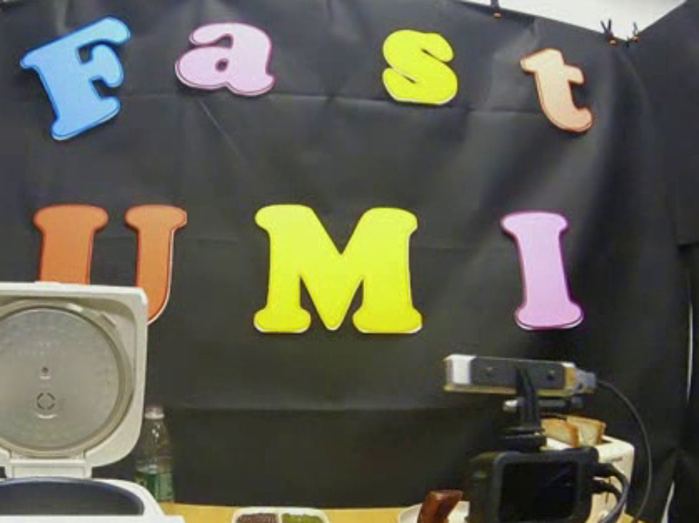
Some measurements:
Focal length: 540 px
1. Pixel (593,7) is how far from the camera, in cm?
~146.0 cm
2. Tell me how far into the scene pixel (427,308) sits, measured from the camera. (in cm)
~105.7 cm
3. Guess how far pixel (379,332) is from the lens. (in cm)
~103.0 cm
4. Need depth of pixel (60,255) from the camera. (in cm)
~92.6 cm
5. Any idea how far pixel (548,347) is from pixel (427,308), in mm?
~275 mm
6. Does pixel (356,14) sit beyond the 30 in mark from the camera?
yes
